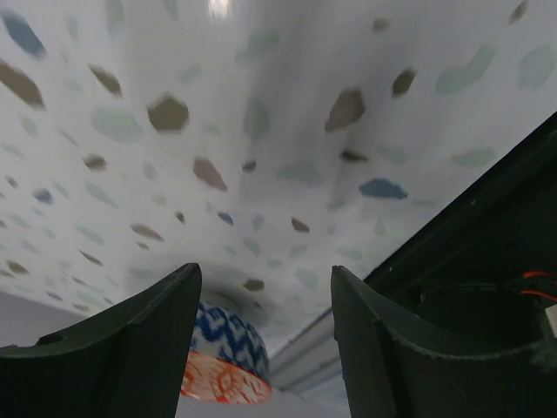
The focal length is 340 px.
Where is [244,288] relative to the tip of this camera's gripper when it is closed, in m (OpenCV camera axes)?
(-0.021, 0.031, 0.098)

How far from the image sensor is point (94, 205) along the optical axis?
0.658 ft

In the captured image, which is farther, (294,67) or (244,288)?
(244,288)

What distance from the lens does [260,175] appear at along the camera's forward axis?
0.525ft

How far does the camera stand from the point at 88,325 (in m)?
0.08

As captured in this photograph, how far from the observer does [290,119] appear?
0.14 meters

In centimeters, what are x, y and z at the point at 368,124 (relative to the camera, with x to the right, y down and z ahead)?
(3.3, -3.4, 13.1)

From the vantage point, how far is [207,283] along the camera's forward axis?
249 mm

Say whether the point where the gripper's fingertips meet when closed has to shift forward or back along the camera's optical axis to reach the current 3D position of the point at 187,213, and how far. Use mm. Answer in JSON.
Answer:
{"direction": "forward", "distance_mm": 43}

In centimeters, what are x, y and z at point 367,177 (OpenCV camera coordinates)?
(3.7, -1.5, 15.0)

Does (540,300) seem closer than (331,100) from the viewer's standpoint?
No

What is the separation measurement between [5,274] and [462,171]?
37.0 centimetres

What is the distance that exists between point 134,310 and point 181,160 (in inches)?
3.50

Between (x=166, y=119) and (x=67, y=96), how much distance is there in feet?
0.14

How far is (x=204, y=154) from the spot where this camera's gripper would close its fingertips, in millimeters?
59

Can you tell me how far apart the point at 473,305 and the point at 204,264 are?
0.16m

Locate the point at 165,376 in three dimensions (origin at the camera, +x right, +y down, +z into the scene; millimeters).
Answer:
(-34, 48, 98)

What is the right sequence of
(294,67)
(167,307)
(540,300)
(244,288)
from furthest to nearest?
1. (244,288)
2. (540,300)
3. (294,67)
4. (167,307)

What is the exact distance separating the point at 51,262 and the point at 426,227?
0.908ft

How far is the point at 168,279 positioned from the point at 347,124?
8.8cm

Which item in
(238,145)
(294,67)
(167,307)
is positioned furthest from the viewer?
(238,145)

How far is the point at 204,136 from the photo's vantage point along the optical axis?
0.487 ft

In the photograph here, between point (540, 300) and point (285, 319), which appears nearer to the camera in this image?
point (540, 300)

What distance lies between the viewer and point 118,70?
13.1cm

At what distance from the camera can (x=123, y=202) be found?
0.633ft

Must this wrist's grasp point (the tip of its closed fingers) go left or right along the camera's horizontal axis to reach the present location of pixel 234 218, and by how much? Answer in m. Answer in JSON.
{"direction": "left", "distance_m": 0.019}

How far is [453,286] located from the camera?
171mm
